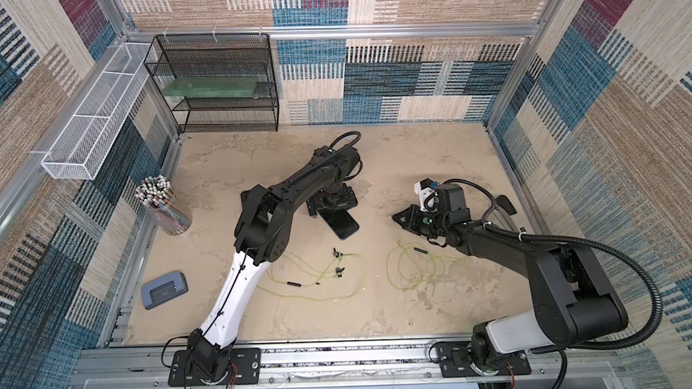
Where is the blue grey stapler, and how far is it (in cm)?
(171, 284), 84.8 cm
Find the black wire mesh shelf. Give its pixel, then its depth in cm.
(218, 81), 110.2 cm
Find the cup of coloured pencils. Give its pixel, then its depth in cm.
(173, 217), 91.2 cm
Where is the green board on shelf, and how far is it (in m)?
(186, 86), 0.996 m
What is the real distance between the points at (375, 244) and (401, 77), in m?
0.570
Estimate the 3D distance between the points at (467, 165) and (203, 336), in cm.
92.4
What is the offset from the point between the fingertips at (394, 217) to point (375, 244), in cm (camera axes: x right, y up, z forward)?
-5.4, -7.5, -0.6
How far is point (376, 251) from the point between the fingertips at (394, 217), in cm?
10.7
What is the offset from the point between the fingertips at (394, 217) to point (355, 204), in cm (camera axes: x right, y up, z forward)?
-10.9, 3.7, 0.7
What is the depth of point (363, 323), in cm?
80.8
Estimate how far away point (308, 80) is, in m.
1.123
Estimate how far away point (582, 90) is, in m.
0.833
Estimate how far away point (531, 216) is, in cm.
104.3
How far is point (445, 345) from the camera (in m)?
0.768
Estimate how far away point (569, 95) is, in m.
0.877
